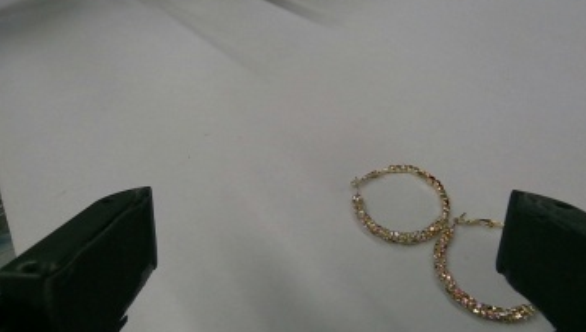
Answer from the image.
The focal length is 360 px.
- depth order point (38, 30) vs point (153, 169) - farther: point (38, 30)
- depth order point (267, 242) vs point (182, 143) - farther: point (182, 143)
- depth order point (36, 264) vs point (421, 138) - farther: point (421, 138)
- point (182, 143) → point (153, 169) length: 2.4 cm
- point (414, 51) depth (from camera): 23.4 cm
